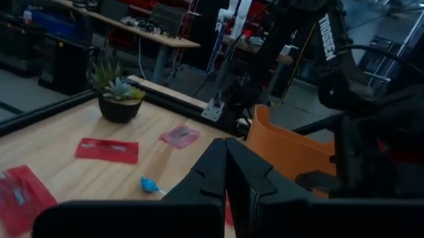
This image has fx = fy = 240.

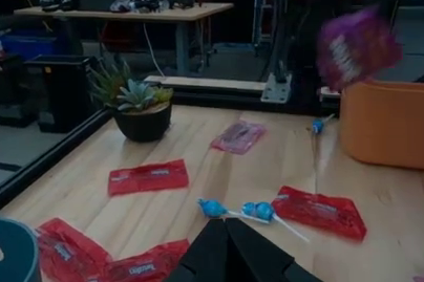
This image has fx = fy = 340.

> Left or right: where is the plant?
left
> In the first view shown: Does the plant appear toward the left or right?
left
